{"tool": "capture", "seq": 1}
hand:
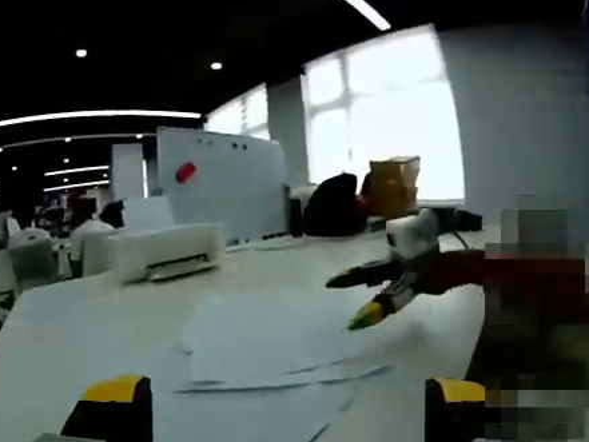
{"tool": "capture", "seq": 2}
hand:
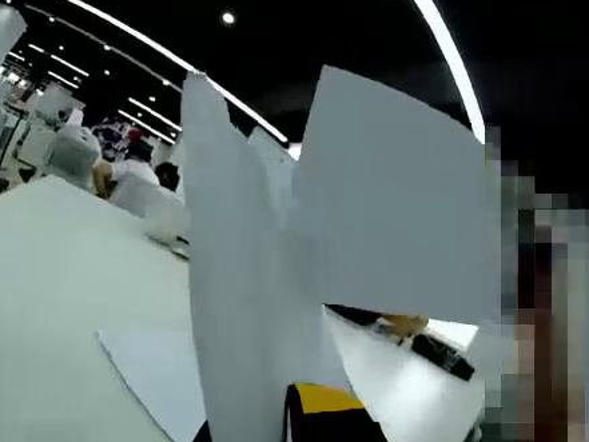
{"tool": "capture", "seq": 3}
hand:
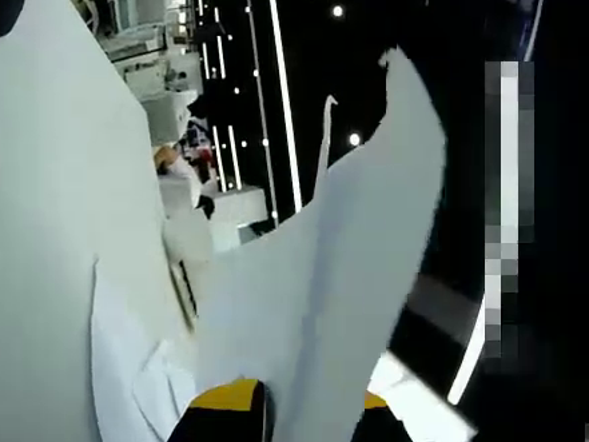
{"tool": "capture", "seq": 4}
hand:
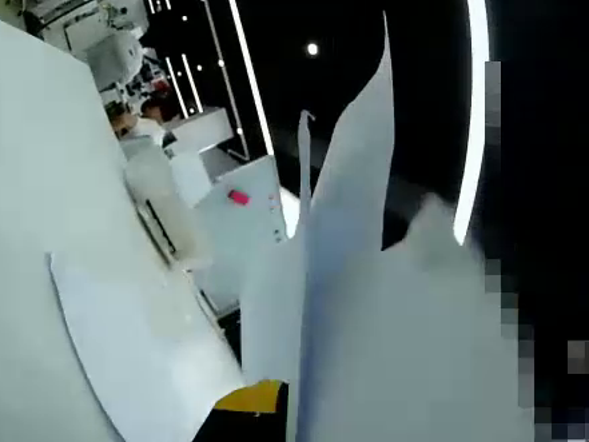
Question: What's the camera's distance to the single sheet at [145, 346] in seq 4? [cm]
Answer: 29 cm or so.

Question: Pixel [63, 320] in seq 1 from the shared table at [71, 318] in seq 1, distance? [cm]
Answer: ~2 cm

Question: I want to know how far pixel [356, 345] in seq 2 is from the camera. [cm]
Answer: Looks like 89 cm.

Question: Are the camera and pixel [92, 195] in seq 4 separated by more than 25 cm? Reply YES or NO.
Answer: YES.

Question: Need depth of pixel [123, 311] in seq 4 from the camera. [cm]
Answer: Roughly 28 cm from the viewpoint.

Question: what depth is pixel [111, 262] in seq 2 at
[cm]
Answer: It's about 43 cm away.

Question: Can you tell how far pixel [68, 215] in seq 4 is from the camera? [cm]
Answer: Roughly 24 cm.

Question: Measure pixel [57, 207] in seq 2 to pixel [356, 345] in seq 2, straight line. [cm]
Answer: My estimate is 99 cm.

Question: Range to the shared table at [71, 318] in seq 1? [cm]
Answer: 46 cm.

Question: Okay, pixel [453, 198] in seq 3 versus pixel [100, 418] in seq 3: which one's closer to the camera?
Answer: Pixel [100, 418] in seq 3 is nearer the lens.

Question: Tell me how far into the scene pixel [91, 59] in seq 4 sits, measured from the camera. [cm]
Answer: It's about 150 cm away.

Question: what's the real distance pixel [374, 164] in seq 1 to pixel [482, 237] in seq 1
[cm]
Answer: About 90 cm, straight-line.

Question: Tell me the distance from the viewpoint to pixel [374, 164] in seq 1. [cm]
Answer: Close to 190 cm.

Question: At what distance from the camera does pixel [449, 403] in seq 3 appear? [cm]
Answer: 234 cm or so.

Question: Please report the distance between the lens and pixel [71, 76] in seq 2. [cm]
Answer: I'd say 406 cm.

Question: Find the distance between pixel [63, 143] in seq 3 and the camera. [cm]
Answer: Roughly 16 cm from the viewpoint.

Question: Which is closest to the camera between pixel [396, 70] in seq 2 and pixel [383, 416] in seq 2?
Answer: Pixel [383, 416] in seq 2 is the nearer one.

